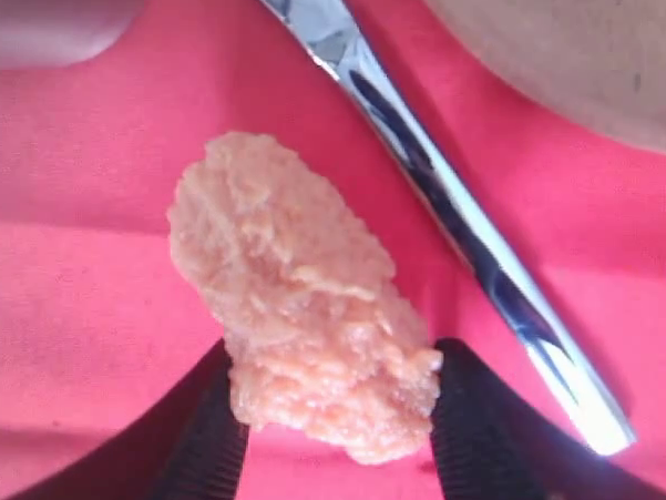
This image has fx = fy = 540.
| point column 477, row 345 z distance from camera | 13 cm |
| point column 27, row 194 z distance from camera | 13 cm |
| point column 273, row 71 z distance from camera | 12 cm |
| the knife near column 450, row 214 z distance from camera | 12 cm |
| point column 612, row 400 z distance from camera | 13 cm |
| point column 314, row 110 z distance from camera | 12 cm |
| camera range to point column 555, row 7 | 10 cm |
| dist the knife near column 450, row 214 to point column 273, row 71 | 5 cm |
